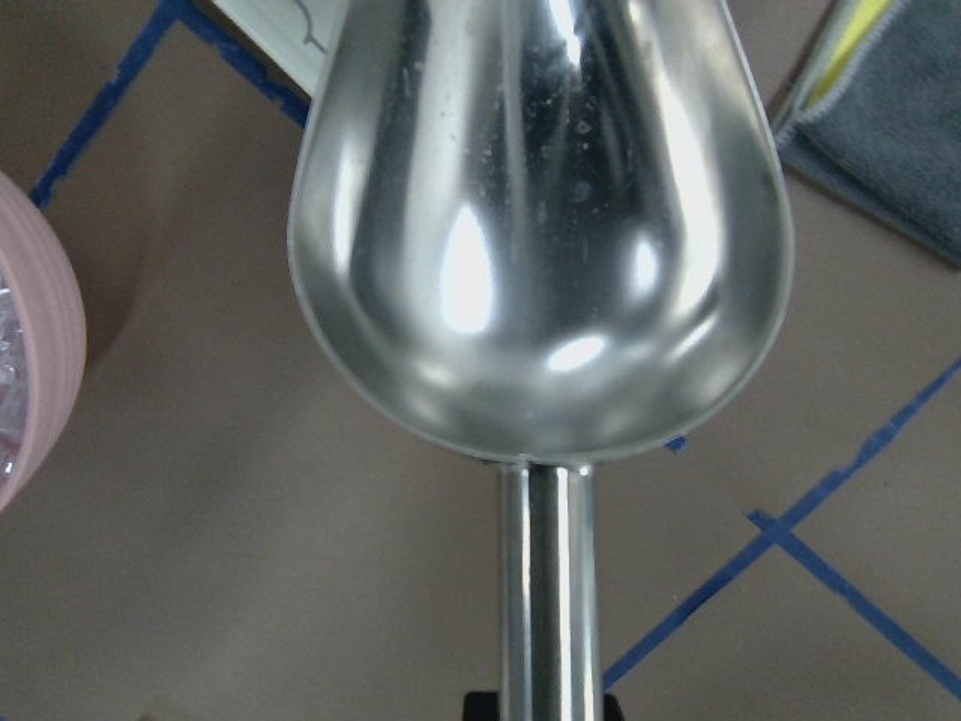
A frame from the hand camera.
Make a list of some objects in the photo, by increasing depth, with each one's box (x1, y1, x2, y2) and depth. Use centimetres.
pink bowl: [0, 173, 86, 509]; 26.6 cm
clear plastic bag: [0, 278, 29, 481]; 30.6 cm
gray cloth: [776, 0, 961, 266]; 30.7 cm

